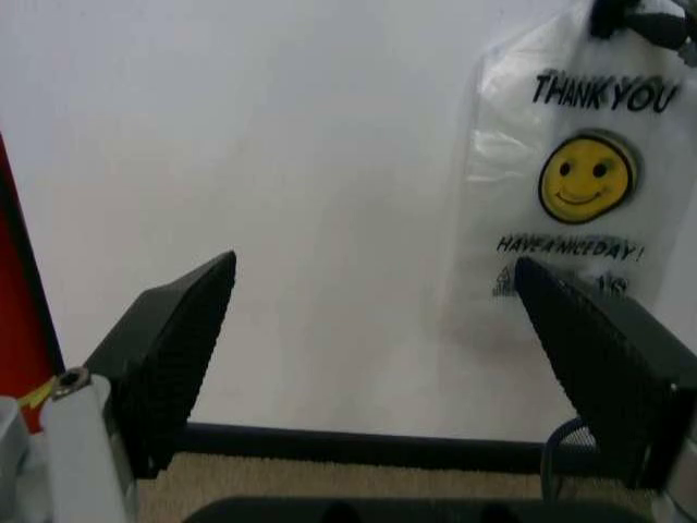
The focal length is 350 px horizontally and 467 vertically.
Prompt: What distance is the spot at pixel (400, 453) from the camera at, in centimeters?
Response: about 62.6cm

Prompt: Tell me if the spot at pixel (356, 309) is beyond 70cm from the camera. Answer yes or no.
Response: no

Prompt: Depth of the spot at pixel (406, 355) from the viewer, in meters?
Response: about 0.571m

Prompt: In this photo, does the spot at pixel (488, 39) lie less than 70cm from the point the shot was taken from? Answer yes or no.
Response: yes

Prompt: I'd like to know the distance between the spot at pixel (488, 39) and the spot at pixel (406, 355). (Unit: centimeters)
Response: about 35.5cm

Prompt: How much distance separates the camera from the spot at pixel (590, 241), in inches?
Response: about 19.0in

